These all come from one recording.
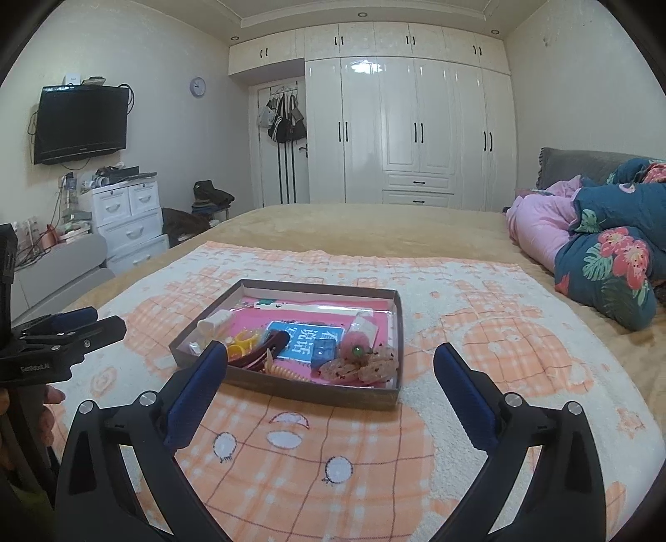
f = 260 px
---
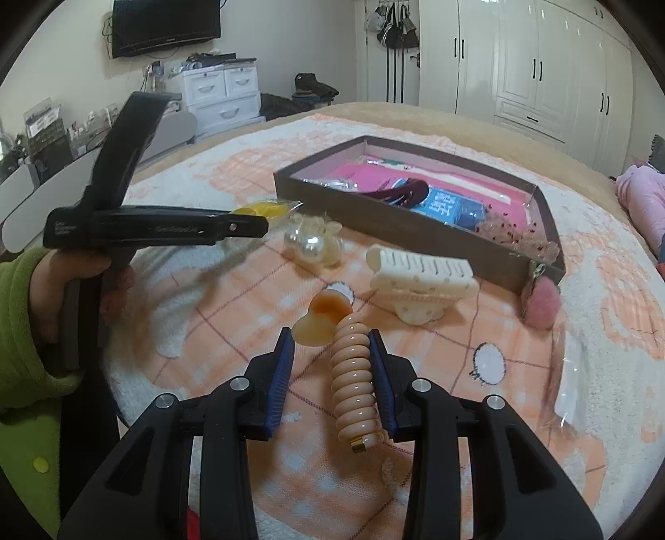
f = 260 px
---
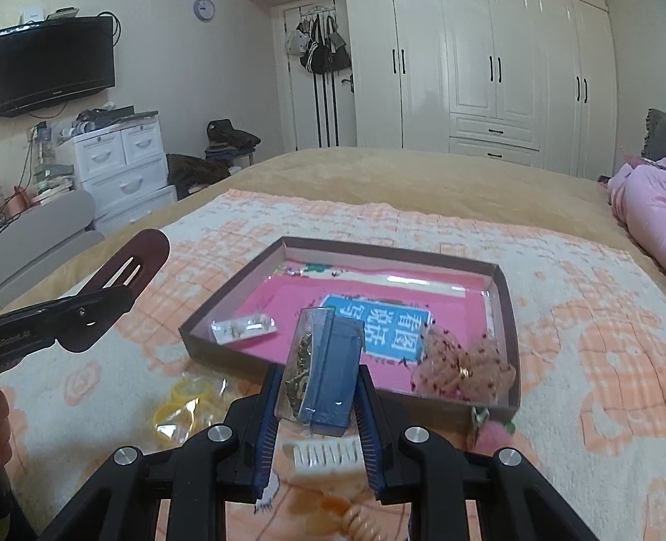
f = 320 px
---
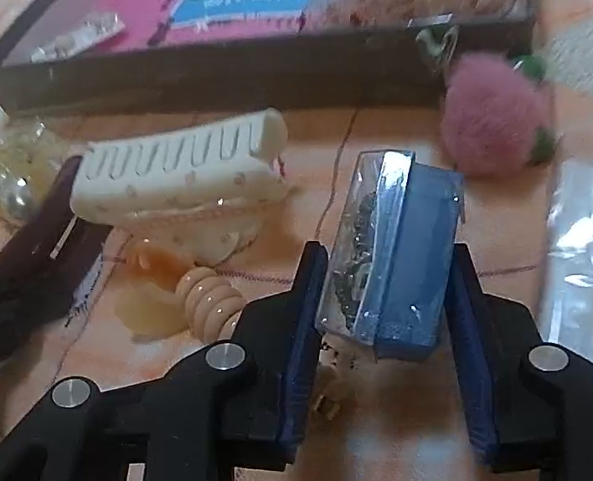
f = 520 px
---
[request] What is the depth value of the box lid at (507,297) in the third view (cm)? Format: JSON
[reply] {"estimate_cm": 29.8}
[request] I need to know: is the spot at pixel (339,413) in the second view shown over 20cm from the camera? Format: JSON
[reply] {"estimate": false}
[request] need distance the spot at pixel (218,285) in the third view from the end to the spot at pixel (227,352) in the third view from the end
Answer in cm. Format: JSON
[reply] {"estimate_cm": 6.0}
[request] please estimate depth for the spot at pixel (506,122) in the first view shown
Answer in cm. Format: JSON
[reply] {"estimate_cm": 193.9}
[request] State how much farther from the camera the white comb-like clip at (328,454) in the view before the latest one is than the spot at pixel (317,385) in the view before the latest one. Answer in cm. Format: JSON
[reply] {"estimate_cm": 7.1}
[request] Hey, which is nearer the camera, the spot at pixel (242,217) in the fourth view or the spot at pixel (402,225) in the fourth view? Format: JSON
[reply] {"estimate": "spot at pixel (402,225) in the fourth view"}
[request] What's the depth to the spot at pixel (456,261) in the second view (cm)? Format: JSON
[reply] {"estimate_cm": 15.8}
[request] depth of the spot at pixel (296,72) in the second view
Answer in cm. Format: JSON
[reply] {"estimate_cm": 190.0}
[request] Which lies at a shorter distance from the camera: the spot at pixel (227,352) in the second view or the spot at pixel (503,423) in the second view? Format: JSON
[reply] {"estimate": "spot at pixel (503,423) in the second view"}
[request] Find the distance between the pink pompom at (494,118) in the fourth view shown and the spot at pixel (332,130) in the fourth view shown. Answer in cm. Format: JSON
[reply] {"estimate_cm": 6.9}
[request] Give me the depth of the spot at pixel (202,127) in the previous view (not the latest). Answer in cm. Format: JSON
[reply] {"estimate_cm": 215.6}
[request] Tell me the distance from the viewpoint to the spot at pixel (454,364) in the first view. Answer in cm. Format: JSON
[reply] {"estimate_cm": 8.9}
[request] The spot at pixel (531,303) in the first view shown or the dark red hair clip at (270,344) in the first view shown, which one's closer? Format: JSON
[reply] {"estimate": "dark red hair clip at (270,344) in the first view shown"}
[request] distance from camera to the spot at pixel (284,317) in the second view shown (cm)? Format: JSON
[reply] {"estimate_cm": 16.1}
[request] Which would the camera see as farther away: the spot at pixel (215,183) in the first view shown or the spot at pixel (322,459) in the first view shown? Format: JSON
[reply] {"estimate": "spot at pixel (215,183) in the first view shown"}
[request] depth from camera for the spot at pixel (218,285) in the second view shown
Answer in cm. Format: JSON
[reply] {"estimate_cm": 18.1}
